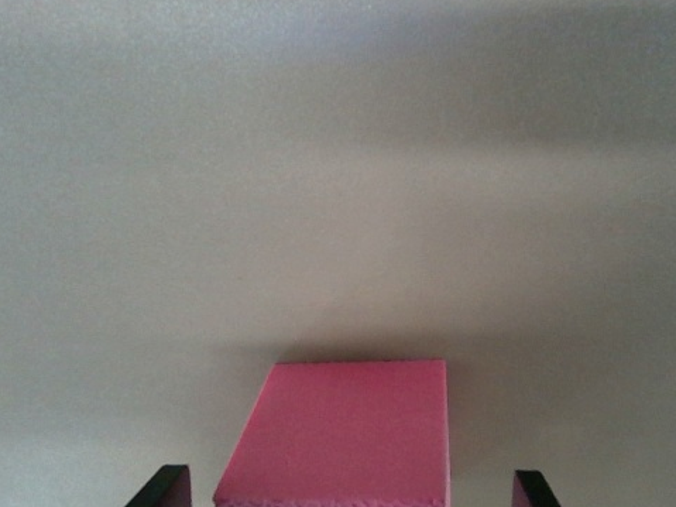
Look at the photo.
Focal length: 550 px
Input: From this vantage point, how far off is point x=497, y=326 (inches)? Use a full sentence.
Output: The camera sees point x=497, y=326 at a depth of 6.7 in.
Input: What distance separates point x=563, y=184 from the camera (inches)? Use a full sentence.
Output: The distance from the camera to point x=563, y=184 is 5.8 in.
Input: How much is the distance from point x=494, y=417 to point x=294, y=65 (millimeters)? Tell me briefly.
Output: Straight-line distance, point x=494, y=417 to point x=294, y=65: 130 mm.
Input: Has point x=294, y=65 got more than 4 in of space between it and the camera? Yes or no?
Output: yes
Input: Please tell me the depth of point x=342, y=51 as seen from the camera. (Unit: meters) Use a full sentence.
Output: From the lens, point x=342, y=51 is about 0.144 m away.
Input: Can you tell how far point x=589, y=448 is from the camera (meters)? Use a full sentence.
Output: Seen from the camera, point x=589, y=448 lies at a depth of 0.183 m.
